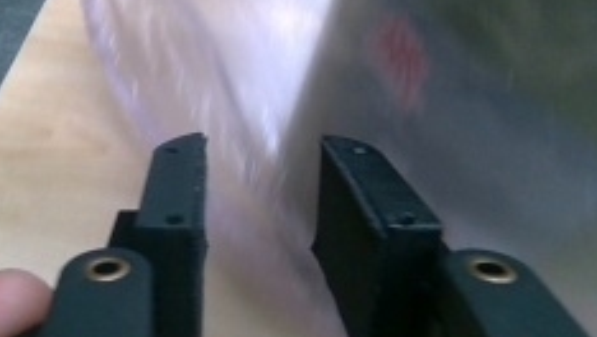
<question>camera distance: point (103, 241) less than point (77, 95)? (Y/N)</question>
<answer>Y</answer>
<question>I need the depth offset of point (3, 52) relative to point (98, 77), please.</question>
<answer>around 33.0 inches</answer>
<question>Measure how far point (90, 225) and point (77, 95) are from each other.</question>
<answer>around 2.9 inches</answer>
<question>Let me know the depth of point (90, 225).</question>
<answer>around 8.4 inches</answer>
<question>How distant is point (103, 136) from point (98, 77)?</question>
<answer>around 1.5 inches</answer>
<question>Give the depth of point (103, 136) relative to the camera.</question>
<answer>around 9.5 inches</answer>
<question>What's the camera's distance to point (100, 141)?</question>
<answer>around 9.5 inches</answer>
